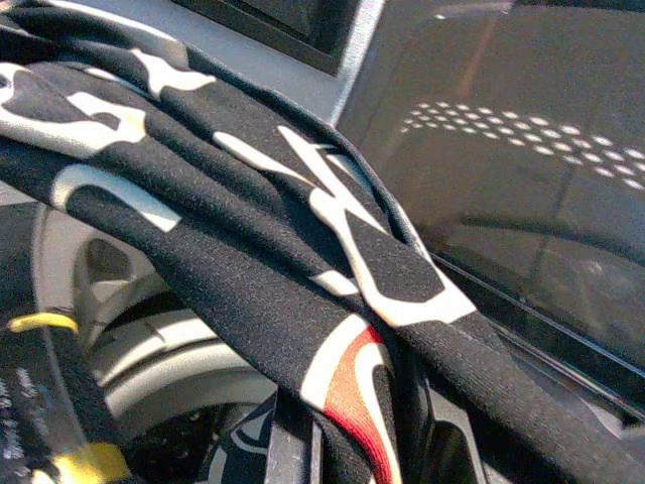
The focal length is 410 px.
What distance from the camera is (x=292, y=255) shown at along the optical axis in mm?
73

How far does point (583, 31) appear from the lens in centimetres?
29.3

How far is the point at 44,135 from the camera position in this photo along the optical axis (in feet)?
0.23

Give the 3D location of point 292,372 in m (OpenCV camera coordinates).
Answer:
(-0.005, 0.022, 0.065)

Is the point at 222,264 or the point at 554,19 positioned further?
the point at 554,19

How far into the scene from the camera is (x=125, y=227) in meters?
0.07

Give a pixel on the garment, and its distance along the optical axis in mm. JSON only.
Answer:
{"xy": [231, 233], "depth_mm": 75}

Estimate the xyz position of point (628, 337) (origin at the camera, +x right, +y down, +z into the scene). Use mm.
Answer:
(211, 68, 278)

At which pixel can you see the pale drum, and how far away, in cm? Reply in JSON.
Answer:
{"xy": [152, 352], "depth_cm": 33.7}

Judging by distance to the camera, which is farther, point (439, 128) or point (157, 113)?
point (439, 128)

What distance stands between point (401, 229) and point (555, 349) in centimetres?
27.7

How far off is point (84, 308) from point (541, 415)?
27.2 cm

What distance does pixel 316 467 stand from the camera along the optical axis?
6.0 centimetres

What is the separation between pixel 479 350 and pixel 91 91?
0.287 ft

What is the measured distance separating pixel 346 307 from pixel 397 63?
371mm

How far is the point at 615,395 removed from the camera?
269 mm

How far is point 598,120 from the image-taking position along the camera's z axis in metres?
0.29

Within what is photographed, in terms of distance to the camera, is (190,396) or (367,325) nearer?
(367,325)

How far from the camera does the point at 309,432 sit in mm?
63
